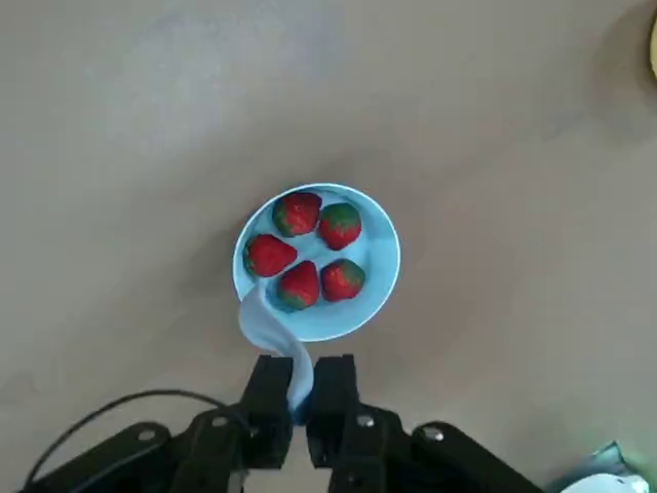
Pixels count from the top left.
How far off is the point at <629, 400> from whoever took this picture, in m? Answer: 0.482
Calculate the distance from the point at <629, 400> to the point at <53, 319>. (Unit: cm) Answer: 61.7
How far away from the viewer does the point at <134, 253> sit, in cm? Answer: 29.3
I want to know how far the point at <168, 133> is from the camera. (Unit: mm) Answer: 273
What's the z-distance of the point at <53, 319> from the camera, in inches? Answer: 11.6
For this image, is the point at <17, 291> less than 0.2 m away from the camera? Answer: No.
